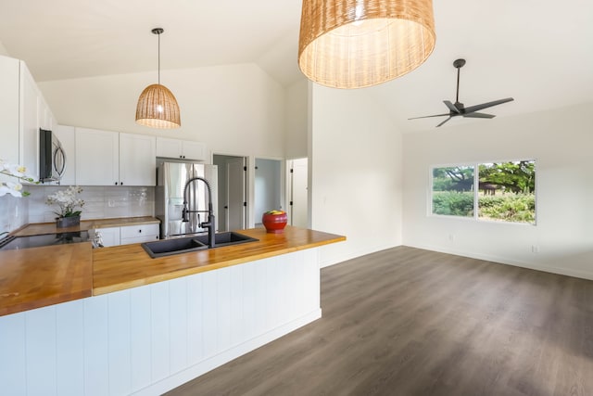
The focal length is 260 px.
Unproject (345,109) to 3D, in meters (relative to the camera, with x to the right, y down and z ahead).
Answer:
(0.91, -1.65, 4.90)

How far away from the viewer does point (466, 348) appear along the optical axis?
7.47ft

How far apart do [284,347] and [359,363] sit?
0.62 meters

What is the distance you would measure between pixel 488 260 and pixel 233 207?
16.7 feet

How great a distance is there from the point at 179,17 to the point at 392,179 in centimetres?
494

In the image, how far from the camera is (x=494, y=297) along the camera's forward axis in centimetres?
333

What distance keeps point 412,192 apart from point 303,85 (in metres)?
3.41

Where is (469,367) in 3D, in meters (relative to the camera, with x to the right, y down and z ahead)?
(1.35, 1.32, 2.04)

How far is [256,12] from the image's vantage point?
2.88m

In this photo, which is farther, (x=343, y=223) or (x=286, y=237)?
(x=343, y=223)

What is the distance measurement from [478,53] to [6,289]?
519 cm

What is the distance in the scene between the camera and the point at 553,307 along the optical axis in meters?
3.05

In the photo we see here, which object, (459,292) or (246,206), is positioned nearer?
(459,292)

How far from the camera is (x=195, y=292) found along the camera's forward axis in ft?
6.19

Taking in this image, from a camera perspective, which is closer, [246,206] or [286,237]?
[286,237]

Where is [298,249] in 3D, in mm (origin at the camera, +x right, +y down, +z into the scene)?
(18, 390, 1998)

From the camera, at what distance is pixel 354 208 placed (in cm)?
511

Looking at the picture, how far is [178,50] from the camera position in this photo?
3434 mm

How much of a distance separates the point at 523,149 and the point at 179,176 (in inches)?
224

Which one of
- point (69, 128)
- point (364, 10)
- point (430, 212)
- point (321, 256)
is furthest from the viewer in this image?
point (430, 212)

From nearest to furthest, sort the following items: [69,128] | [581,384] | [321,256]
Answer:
1. [581,384]
2. [69,128]
3. [321,256]

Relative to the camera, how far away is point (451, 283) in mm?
3805

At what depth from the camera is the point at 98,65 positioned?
3.22 metres
